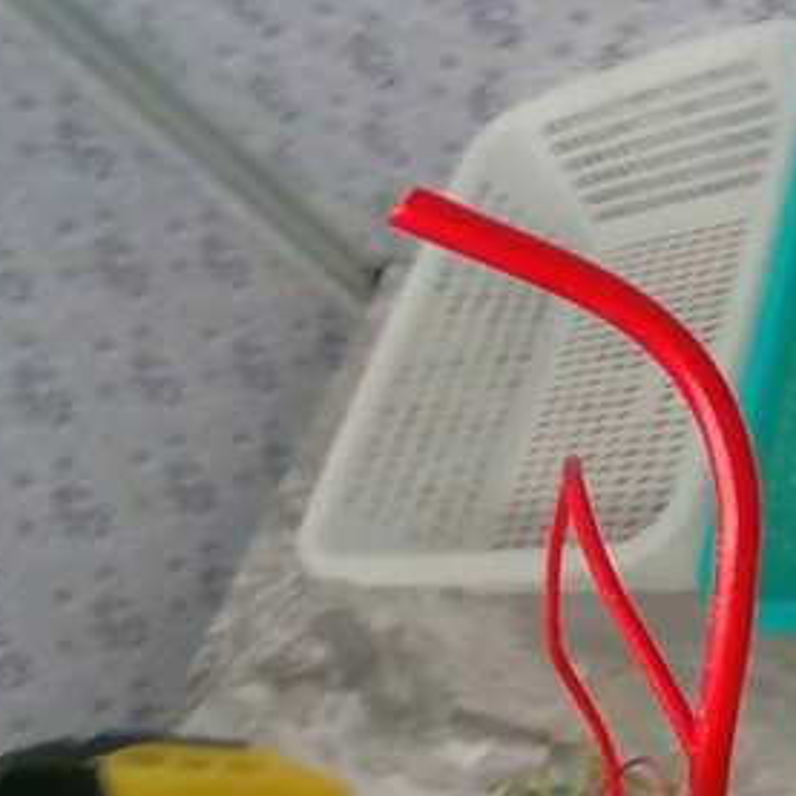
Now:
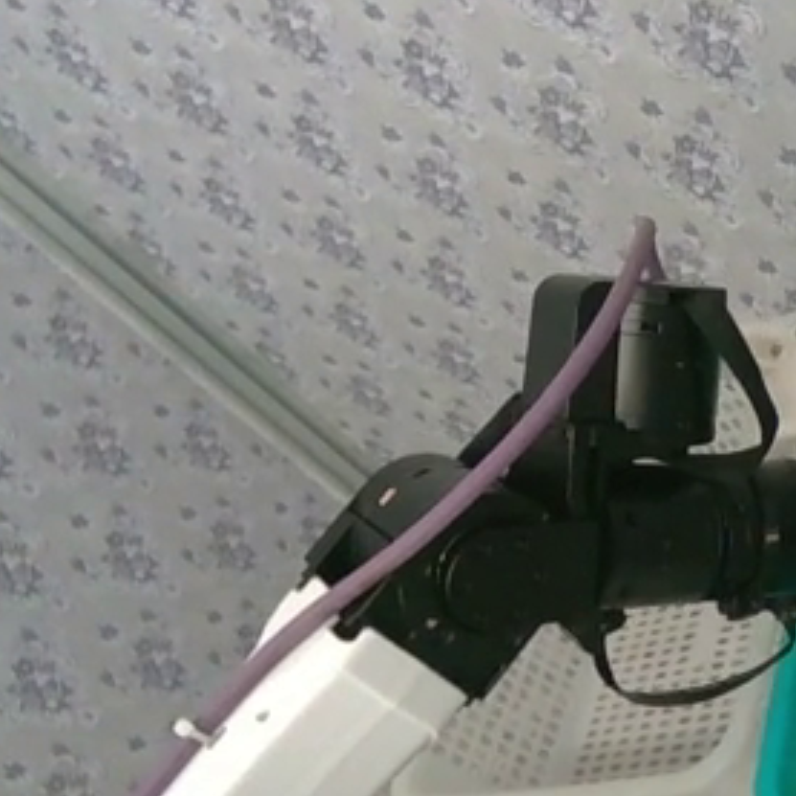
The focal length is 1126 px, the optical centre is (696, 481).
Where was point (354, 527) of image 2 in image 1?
moved
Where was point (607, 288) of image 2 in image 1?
moved
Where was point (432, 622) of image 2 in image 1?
moved
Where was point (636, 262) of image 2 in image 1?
moved
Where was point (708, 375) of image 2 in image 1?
moved
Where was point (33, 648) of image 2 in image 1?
out of view
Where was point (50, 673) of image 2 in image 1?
out of view
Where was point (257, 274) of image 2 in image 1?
out of view
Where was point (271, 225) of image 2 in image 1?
out of view
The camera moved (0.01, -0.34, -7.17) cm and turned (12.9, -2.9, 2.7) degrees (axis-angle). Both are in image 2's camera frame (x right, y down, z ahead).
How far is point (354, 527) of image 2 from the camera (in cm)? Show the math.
Match in image 1: it moved, so can't triangulate
Estimated depth ≈ 39.3 cm
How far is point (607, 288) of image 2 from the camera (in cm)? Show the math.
Match in image 1: it moved, so can't triangulate
Estimated depth ≈ 39.2 cm
